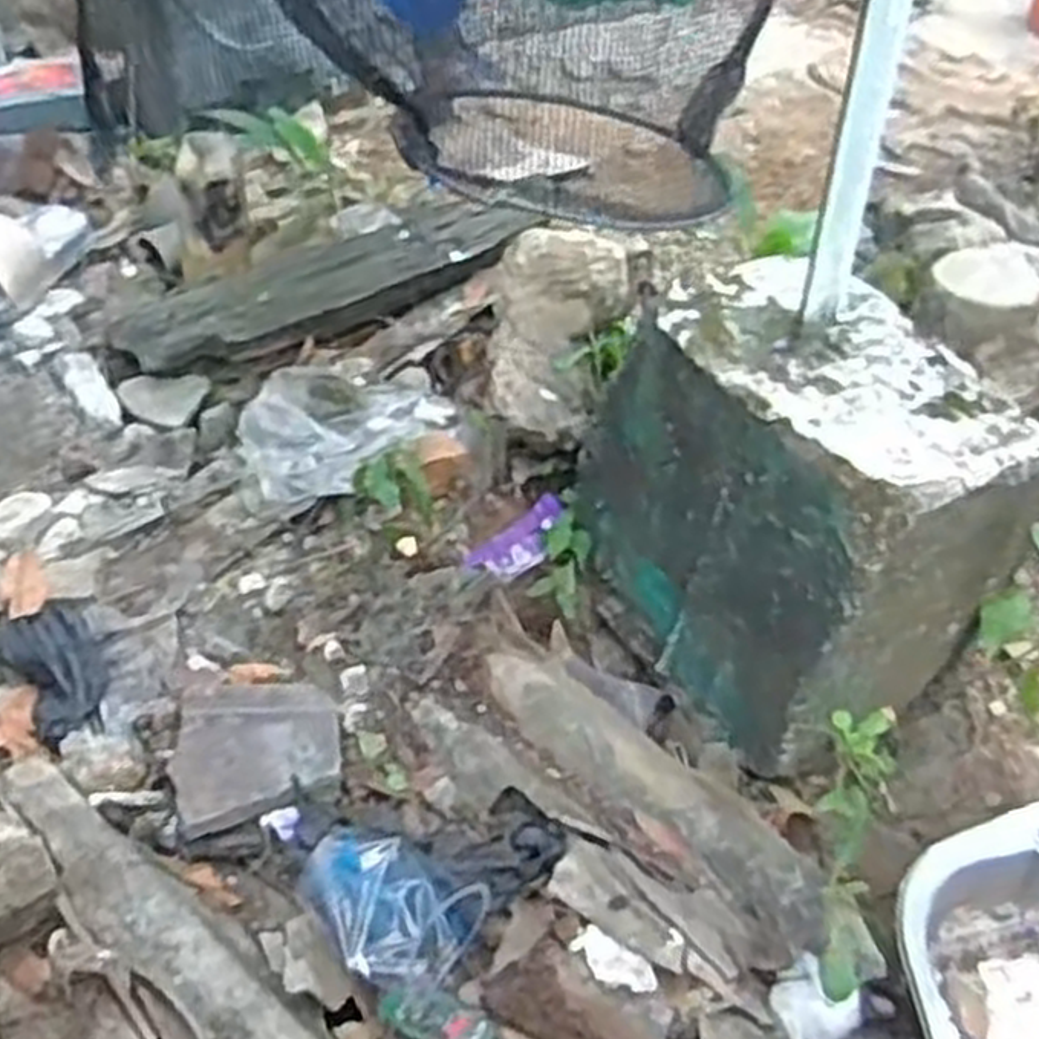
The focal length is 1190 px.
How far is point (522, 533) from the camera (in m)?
1.09
